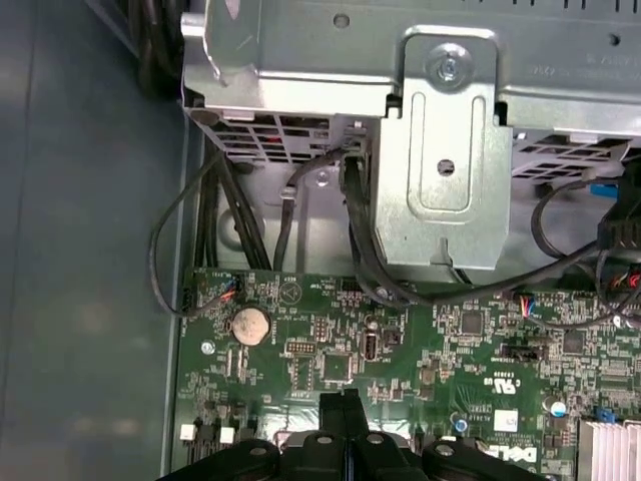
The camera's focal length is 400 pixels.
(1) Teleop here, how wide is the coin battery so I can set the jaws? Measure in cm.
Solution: 2.1
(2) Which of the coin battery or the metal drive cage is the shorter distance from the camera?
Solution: metal drive cage
